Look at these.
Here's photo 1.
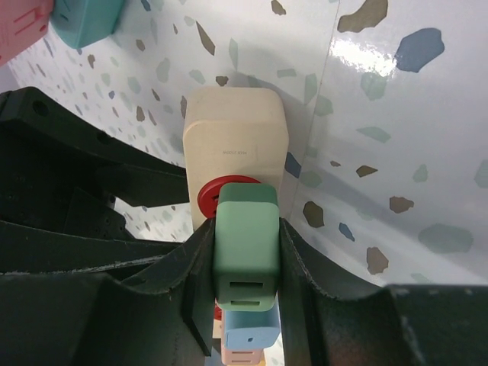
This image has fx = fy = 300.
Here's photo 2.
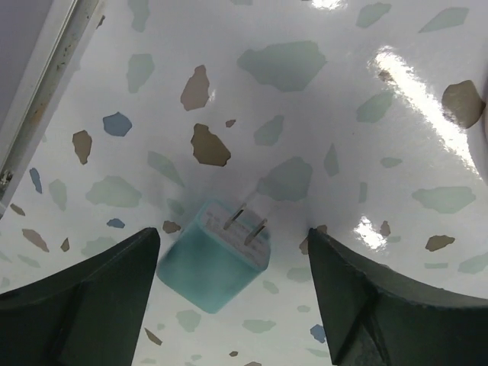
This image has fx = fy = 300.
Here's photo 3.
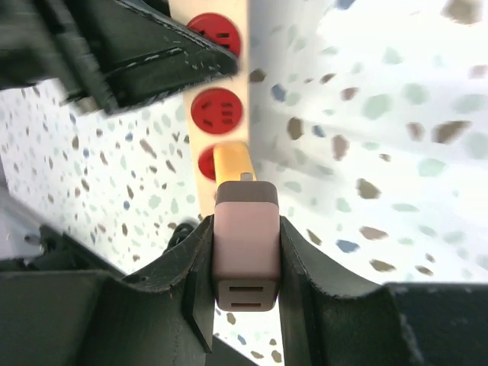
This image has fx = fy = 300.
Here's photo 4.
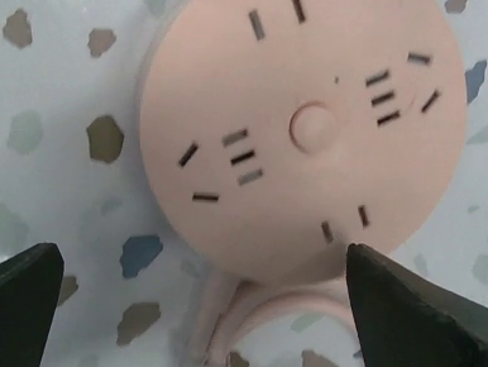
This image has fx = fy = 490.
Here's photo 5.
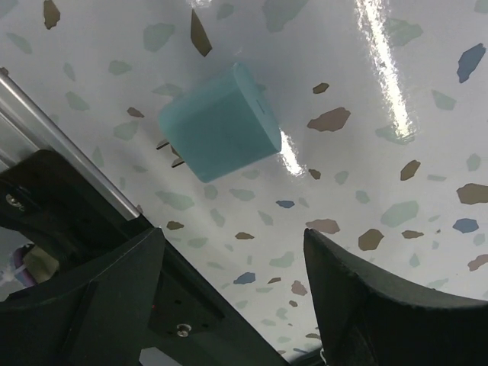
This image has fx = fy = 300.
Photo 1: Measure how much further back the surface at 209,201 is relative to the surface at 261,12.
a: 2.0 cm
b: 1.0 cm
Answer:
a: 2.0 cm
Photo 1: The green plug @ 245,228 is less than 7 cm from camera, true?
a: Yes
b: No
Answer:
b: No
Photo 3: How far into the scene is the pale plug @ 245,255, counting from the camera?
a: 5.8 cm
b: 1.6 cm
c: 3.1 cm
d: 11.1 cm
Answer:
d: 11.1 cm
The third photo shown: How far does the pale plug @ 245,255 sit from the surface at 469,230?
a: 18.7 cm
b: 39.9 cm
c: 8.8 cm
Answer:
a: 18.7 cm
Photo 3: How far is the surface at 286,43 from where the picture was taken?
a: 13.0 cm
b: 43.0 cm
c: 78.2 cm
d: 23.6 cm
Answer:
d: 23.6 cm
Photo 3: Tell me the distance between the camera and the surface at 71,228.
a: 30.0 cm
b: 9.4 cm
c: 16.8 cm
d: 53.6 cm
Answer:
d: 53.6 cm
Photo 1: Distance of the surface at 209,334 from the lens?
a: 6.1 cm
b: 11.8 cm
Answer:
b: 11.8 cm
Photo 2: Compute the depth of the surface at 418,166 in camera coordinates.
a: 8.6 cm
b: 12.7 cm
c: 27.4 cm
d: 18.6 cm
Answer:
b: 12.7 cm
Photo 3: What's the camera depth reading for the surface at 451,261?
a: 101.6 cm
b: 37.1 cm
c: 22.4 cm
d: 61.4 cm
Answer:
c: 22.4 cm
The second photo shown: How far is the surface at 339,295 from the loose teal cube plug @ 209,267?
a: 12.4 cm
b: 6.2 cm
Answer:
b: 6.2 cm
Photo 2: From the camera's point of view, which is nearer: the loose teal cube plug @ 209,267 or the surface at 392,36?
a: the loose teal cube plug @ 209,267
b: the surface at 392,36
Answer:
b: the surface at 392,36
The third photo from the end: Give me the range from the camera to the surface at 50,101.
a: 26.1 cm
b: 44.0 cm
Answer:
b: 44.0 cm
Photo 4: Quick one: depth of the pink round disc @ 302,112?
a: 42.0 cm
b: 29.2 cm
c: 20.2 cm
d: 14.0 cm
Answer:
d: 14.0 cm
